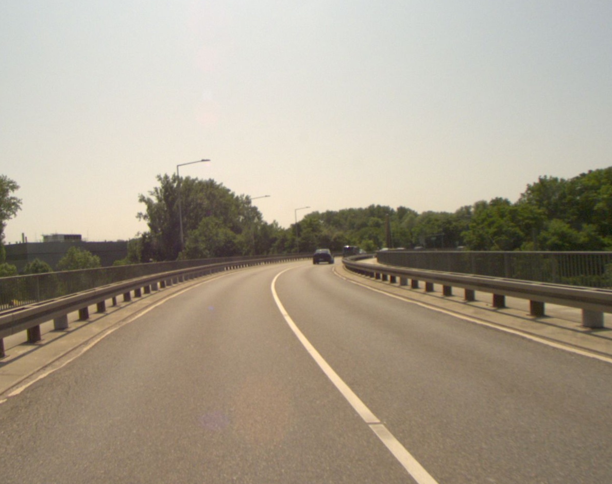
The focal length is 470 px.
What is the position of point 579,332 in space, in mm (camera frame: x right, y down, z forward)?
(4395, 1517, 8881)

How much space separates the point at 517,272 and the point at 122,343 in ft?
40.0

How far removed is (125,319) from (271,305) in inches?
183

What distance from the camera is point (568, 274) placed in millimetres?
13493

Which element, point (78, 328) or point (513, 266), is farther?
point (513, 266)

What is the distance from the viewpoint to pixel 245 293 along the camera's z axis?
1815cm

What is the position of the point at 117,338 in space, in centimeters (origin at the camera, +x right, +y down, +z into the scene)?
(-373, 189, 864)

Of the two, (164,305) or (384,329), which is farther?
(164,305)

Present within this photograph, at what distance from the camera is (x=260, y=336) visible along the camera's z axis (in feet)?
30.1

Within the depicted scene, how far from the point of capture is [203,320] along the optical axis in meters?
11.0

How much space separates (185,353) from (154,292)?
11009 millimetres

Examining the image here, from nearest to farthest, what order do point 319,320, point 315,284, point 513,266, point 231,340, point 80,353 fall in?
point 80,353 < point 231,340 < point 319,320 < point 513,266 < point 315,284

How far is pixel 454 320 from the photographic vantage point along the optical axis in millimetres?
11017

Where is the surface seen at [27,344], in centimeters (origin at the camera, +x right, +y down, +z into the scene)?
(-474, 173, 716)

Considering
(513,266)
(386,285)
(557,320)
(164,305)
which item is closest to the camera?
(557,320)

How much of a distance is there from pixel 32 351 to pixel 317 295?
11.0 meters

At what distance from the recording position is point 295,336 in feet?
29.8

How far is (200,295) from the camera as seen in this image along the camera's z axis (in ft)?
57.6

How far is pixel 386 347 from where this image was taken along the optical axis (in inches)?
325

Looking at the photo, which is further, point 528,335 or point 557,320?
point 557,320

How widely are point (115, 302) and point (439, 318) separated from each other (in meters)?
8.37

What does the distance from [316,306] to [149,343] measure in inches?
249

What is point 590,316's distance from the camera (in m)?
7.99
